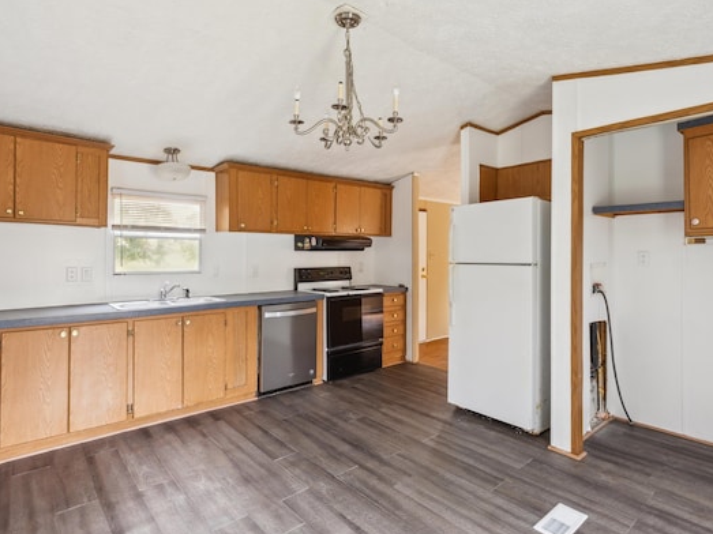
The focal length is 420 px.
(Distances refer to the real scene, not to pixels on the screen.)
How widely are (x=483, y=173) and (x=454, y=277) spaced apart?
1.09m

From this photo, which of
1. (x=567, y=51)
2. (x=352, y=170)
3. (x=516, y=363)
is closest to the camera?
(x=567, y=51)

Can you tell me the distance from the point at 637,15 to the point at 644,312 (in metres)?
2.23

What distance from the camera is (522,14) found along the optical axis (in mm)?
2234

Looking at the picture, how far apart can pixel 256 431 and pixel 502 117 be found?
344 centimetres

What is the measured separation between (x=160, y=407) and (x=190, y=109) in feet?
7.62

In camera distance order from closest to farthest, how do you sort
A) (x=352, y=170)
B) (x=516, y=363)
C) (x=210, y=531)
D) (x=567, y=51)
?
(x=210, y=531)
(x=567, y=51)
(x=516, y=363)
(x=352, y=170)

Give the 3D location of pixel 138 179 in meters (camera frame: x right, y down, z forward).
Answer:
(-1.92, -0.77, 3.76)

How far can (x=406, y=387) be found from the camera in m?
4.30

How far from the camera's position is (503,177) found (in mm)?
4089

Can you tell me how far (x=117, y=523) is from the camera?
218cm

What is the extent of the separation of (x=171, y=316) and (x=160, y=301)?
40 centimetres

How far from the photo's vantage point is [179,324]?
3461 millimetres

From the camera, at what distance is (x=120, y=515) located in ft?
7.36

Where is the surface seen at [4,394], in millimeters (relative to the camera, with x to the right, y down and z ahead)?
(-2238, 813, 2749)

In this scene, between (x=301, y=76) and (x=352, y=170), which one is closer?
(x=301, y=76)

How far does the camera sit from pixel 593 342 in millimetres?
3302

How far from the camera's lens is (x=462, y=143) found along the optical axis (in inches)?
156

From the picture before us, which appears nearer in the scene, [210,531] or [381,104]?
[210,531]

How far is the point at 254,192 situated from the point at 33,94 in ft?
5.97

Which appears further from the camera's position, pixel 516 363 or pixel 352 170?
pixel 352 170

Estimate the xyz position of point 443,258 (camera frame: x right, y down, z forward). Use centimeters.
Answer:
(140, -14, 668)

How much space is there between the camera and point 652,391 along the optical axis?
128 inches
